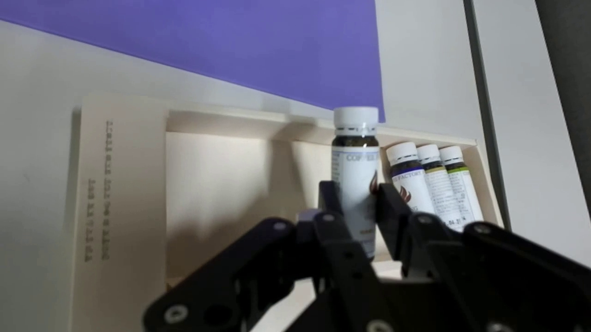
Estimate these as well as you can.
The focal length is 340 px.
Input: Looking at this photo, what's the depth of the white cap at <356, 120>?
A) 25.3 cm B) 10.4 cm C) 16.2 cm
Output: C
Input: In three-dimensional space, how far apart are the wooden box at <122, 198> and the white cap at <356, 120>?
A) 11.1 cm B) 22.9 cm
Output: A
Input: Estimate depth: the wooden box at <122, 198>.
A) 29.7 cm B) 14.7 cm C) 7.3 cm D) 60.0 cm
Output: B
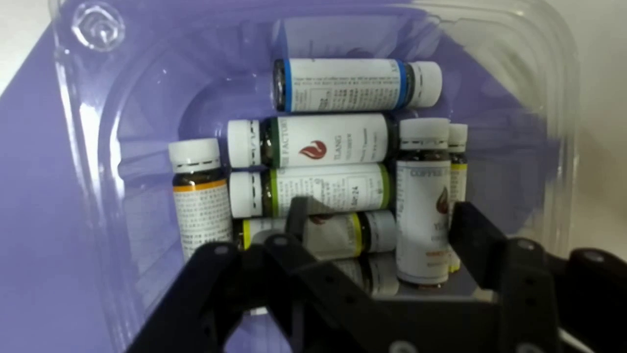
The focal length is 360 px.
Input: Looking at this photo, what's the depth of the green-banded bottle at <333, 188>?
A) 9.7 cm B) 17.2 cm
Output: B
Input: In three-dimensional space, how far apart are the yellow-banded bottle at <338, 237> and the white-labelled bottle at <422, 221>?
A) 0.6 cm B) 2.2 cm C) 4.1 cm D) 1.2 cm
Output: C
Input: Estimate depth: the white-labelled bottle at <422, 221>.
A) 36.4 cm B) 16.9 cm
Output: B
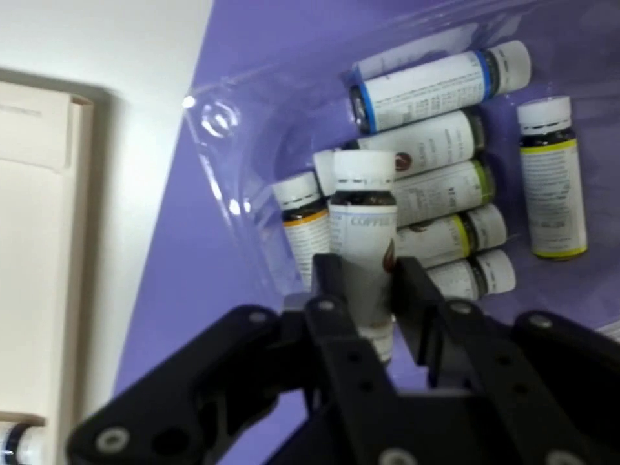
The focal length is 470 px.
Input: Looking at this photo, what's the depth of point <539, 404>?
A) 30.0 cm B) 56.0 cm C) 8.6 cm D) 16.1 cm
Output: C
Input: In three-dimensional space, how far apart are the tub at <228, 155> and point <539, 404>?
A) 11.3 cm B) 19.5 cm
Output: B
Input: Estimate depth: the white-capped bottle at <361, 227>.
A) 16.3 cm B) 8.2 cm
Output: A
